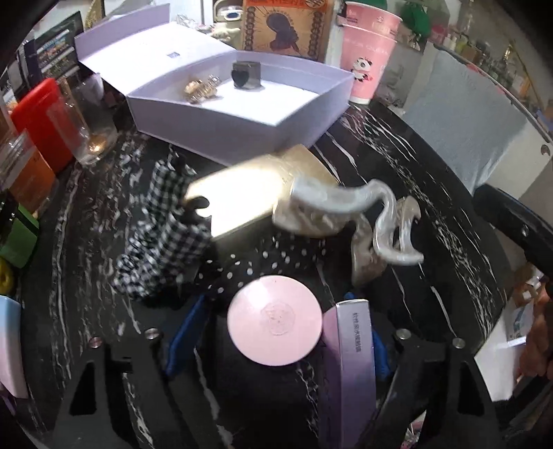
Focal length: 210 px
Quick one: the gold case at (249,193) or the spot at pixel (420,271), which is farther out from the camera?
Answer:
the spot at pixel (420,271)
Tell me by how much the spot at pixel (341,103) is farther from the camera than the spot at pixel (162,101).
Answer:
about 7.4 cm
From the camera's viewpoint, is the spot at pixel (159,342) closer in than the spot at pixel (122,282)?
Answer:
yes
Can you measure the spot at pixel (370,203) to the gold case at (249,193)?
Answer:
about 7.0 cm
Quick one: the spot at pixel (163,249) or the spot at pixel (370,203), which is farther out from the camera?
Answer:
the spot at pixel (370,203)
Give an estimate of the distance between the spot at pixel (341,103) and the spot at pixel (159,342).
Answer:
about 29.9 cm
